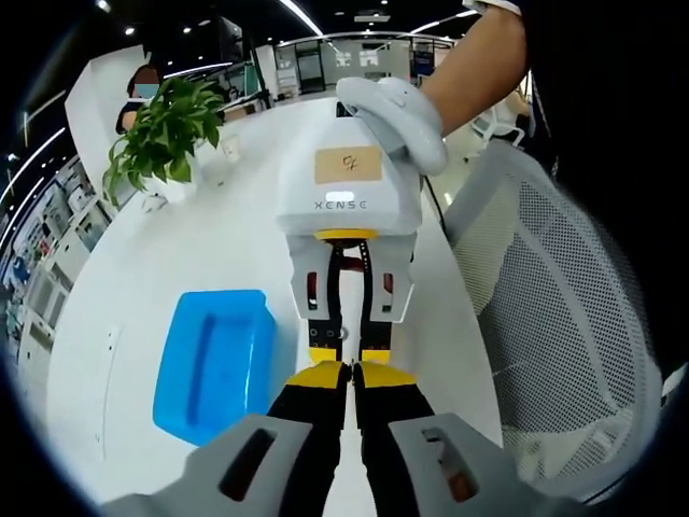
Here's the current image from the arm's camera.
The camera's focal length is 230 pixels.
(1) Which is further off, the spot at pixel (x=247, y=81) or the spot at pixel (x=292, y=337)?
(a) the spot at pixel (x=292, y=337)
(b) the spot at pixel (x=247, y=81)
Solution: b
(2) Compute the depth of the spot at pixel (x=383, y=349) in camera coordinates.
(a) 27.4 centimetres
(b) 8.2 centimetres
(c) 15.0 centimetres
Solution: c
(3) Quick one: depth of the spot at pixel (x=487, y=378)?
(a) 17.8 centimetres
(b) 34.0 centimetres
(c) 9.3 centimetres
Solution: a
(4) Estimate how far from the lens the spot at pixel (x=210, y=217) is.
(a) 41.6 centimetres
(b) 147.2 centimetres
(c) 78.3 centimetres
Solution: a
